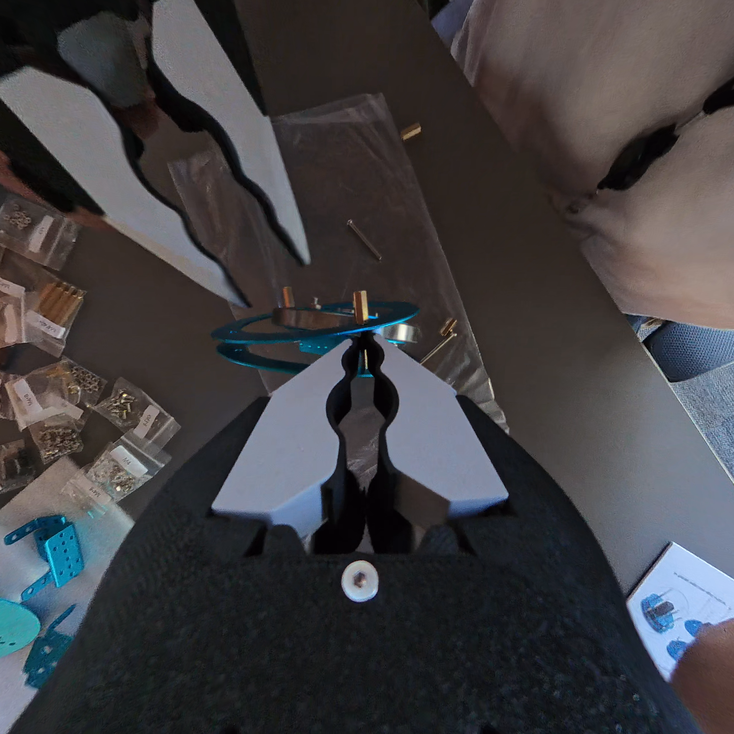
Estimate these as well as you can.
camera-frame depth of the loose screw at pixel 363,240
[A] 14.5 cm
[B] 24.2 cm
[B] 24.2 cm

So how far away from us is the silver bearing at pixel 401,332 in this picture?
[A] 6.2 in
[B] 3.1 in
[A] 6.2 in

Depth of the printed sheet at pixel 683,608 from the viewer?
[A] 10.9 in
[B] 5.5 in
[A] 10.9 in

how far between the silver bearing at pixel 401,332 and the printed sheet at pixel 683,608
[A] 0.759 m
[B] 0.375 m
[B] 0.375 m

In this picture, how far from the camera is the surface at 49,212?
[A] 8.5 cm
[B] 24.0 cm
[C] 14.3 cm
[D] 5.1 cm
[B] 24.0 cm

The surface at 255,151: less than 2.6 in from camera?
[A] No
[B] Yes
[A] No

